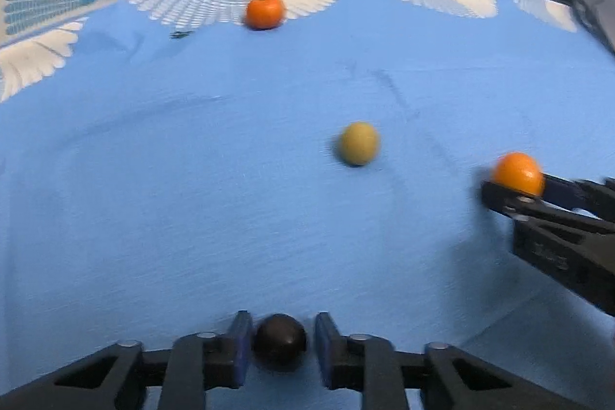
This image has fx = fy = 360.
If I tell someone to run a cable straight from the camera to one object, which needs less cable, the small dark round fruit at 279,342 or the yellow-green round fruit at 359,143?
The small dark round fruit
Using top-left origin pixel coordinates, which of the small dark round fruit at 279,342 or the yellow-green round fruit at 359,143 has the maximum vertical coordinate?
The small dark round fruit
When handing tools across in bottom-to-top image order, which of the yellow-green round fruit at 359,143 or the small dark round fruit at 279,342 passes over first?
The small dark round fruit
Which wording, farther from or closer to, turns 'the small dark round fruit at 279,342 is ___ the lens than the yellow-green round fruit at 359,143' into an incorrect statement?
Farther from
